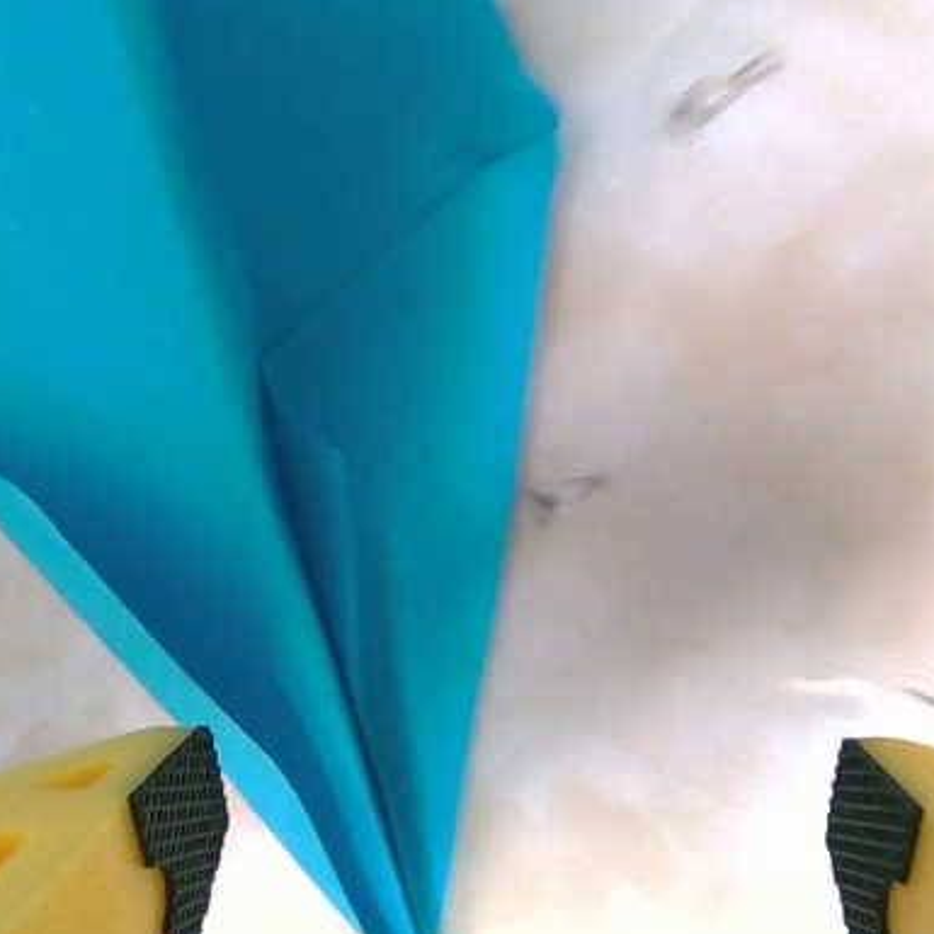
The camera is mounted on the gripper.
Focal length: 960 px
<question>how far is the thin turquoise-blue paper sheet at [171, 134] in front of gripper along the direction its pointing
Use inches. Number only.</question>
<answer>2.6</answer>
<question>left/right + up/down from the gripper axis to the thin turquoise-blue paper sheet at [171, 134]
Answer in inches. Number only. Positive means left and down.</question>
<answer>1.9, -2.0</answer>
